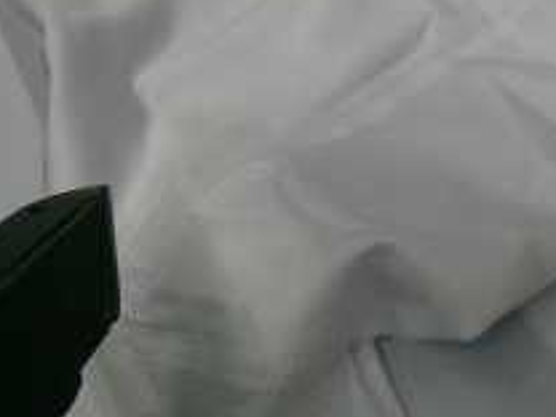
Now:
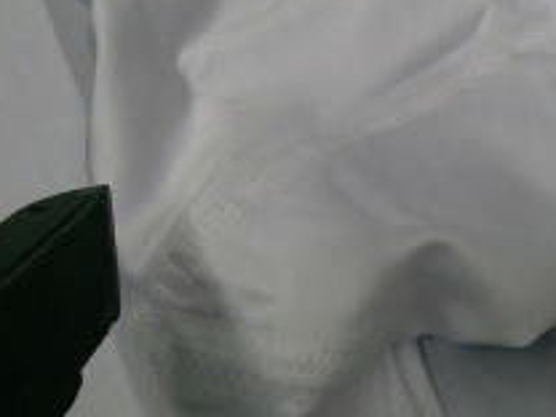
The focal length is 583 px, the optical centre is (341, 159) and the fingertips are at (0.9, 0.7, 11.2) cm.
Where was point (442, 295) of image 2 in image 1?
[389, 296]
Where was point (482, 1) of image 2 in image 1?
[426, 11]
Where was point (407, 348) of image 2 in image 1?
[365, 349]
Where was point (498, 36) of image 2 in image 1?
[443, 44]
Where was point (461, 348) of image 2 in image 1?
[418, 345]
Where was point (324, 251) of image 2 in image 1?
[274, 260]
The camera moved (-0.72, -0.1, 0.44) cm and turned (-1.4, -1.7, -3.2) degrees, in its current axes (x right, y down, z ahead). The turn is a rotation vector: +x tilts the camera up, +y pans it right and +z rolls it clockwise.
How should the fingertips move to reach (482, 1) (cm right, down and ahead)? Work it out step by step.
Same point in image 1: (426, 11)
Lens distortion: small
Corrected for the turn = (426, 11) rotated by (1.4, 1.7, 3.2) degrees = (453, 0)
Shift in x = 453 − 482 = -29 px
Pixels from centre = 453 − 341 = 112 px
Depth = (focal length × move right − pixels from centre × move ahead) ÷ shift = (583 × (-0.72) − 112 × 0.44) ÷ (-29) = (-419.76 − 49.28) ÷ (-29) = -469.04 ÷ (-29) = 16.2 cm
Right of the camera = (x − centre x) × depth ÷ focal length = (482 − 341) × 16.2 ÷ 583 = 3.9 cm
Down from the camera = (y − centre y) × depth ÷ focal length = (1 − 159) × 16.2 ÷ 583 = -4.4 cm
From the fingertips = (right, down, depth) − fingertips = (3.9, -4.4, 16.2) − (0.9, 0.7, 11.2) = (3.0, -5.1, 5.0) cm
Would the fingertips close on that exact spot? no
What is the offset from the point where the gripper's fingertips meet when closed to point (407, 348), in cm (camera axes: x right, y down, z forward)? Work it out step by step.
Same point in image 1: (365, 349)
Lens distortion: small
Corrected for the turn = (365, 349) rotated by (1.4, 1.7, 3.2) degrees = (372, 335)
Shift in x = 372 − 407 = -35 px
Pixels from centre = 372 − 341 = 31 px
Depth = (focal length × move right − pixels from centre × move ahead) ÷ shift = (583 × (-0.72) − 31 × 0.44) ÷ (-35) = (-419.76 − 13.64) ÷ (-35) = -433.4 ÷ (-35) = 12.4 cm
Right of the camera = (x − centre x) × depth ÷ focal length = (407 − 341) × 12.4 ÷ 583 = 1.4 cm
Down from the camera = (y − centre y) × depth ÷ focal length = (348 − 159) × 12.4 ÷ 583 = 4.0 cm
From the fingertips = (right, down, depth) − fingertips = (1.4, 4.0, 12.4) − (0.9, 0.7, 11.2) = (0.5, 3.3, 1.2) cm
Would the fingertips close on that exact spot? no
